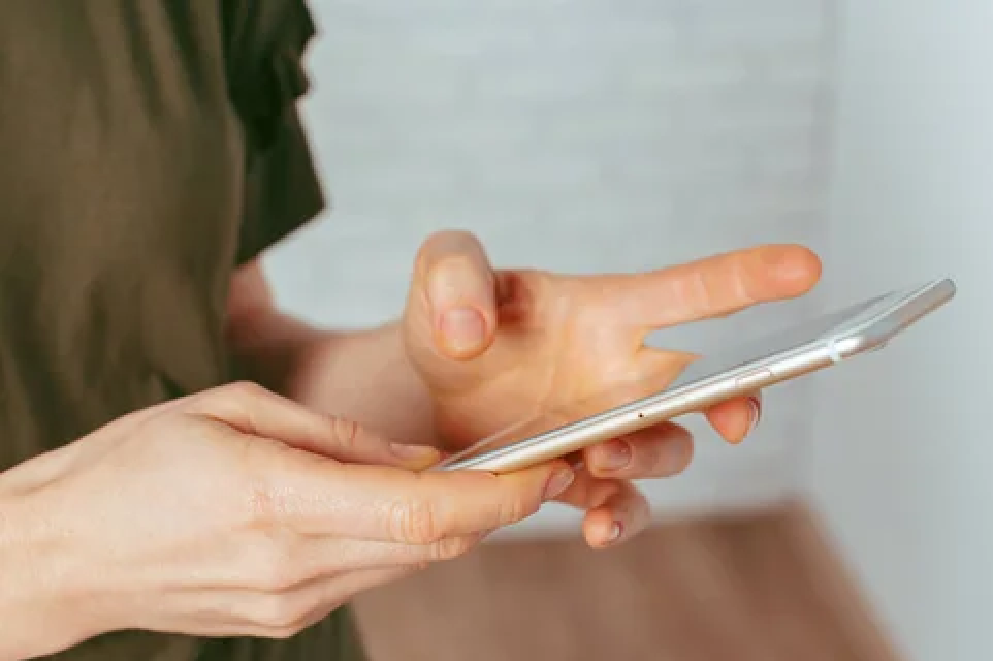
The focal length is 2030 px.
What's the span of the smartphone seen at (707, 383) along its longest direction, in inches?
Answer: I make the smartphone seen at (707, 383) about 5.7 in.
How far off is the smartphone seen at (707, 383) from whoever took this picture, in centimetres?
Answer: Looks like 54.2 cm.
